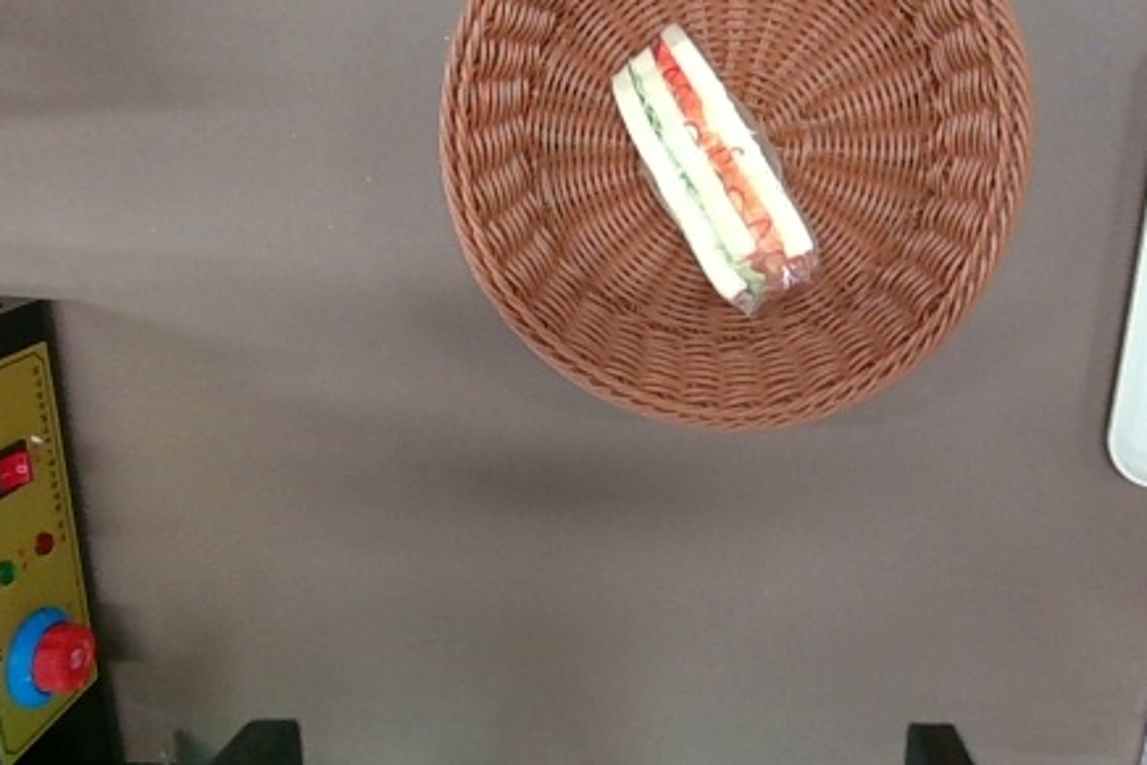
- the sandwich measured width: 5.2 centimetres
- the reddish-brown wicker basket camera range: 55.8 centimetres
- farther item, the control box vs the sandwich: the control box
